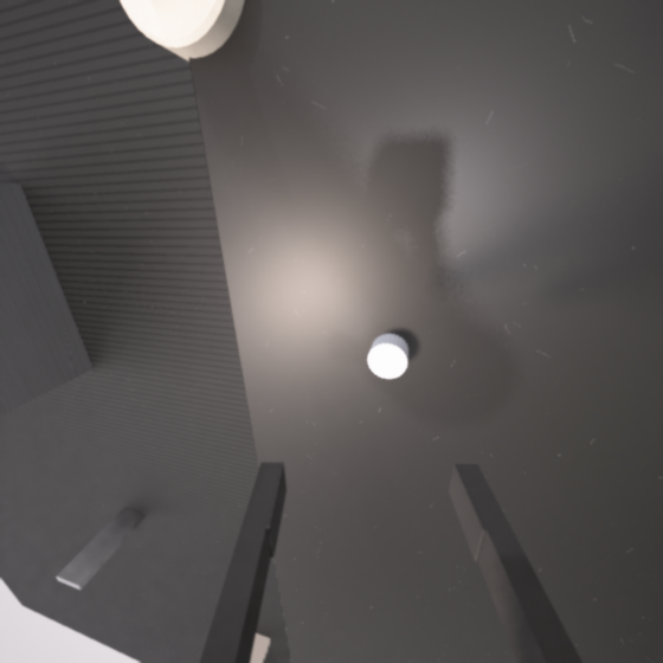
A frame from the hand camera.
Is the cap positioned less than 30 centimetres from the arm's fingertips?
yep

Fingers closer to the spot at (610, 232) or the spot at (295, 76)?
the spot at (610, 232)

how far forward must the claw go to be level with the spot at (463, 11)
13.7 centimetres

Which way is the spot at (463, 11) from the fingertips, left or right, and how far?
5.5 centimetres right

